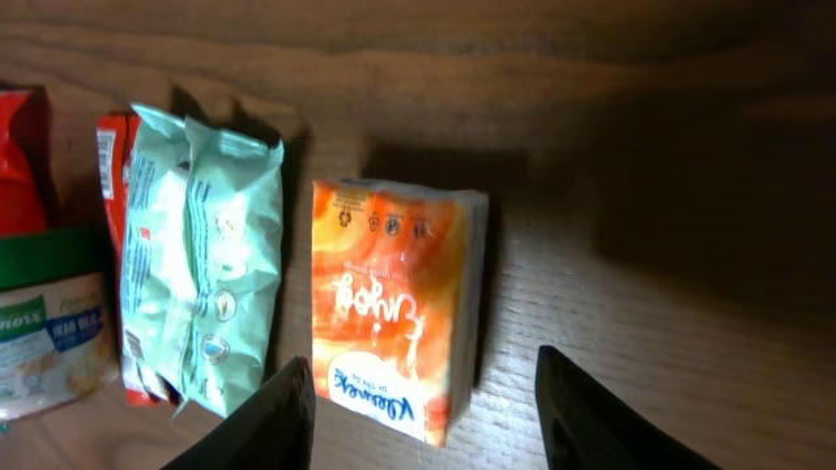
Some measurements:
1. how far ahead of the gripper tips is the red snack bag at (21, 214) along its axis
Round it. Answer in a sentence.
The approach depth from the fingertips to the red snack bag at (21, 214) is about 15 cm.
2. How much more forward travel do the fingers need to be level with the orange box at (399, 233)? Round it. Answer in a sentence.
Looking down the gripper's axis, the fingertips are behind the orange box at (399, 233) by 3 cm.
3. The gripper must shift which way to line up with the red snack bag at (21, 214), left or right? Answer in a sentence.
To line up with the red snack bag at (21, 214), the gripper must shift left.
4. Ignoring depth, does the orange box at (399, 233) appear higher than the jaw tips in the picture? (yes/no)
Yes.
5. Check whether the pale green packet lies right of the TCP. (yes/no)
no
